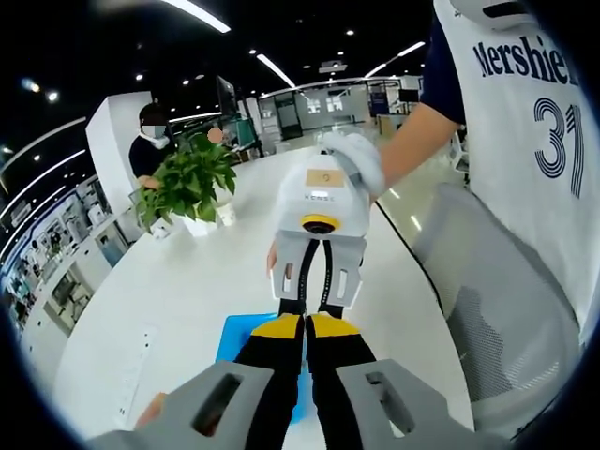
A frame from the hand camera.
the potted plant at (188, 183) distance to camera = 0.48 meters
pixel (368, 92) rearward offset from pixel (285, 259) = 4.53 meters
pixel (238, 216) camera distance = 0.74 meters
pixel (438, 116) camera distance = 0.21 meters
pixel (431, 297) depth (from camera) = 0.28 meters
